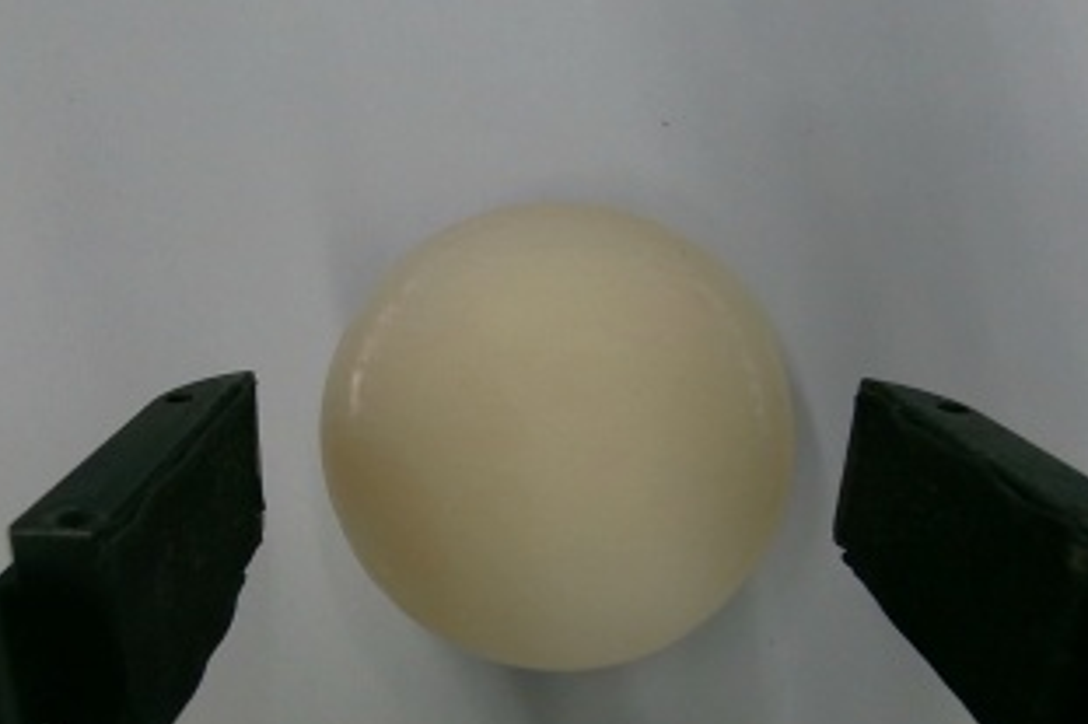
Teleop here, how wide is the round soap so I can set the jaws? 6 cm
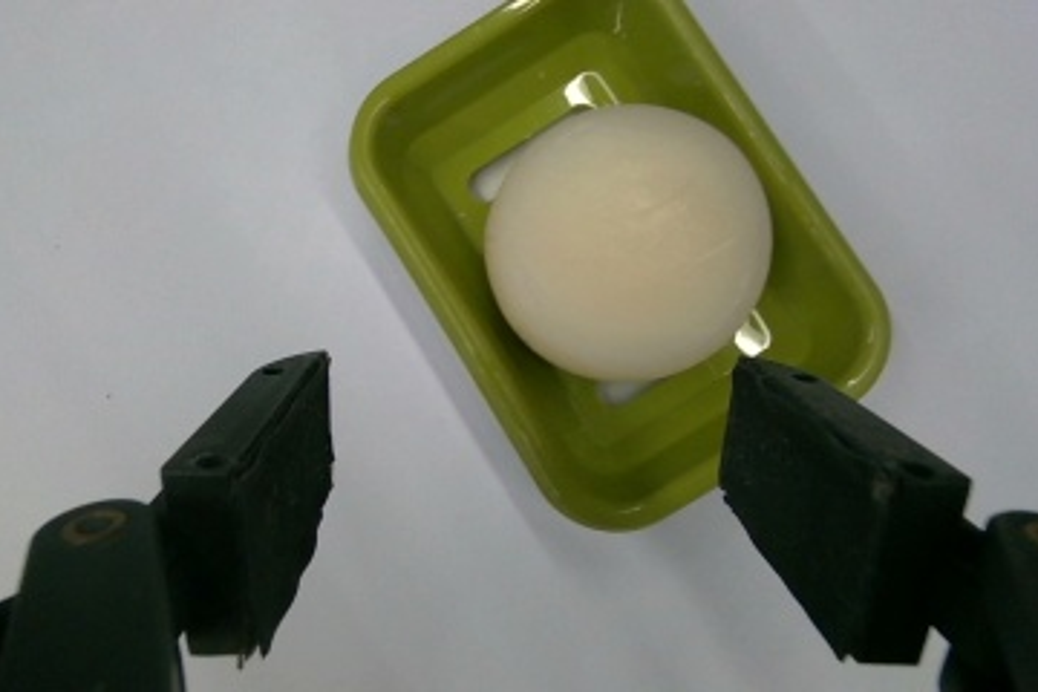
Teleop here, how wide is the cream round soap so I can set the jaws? 6 cm
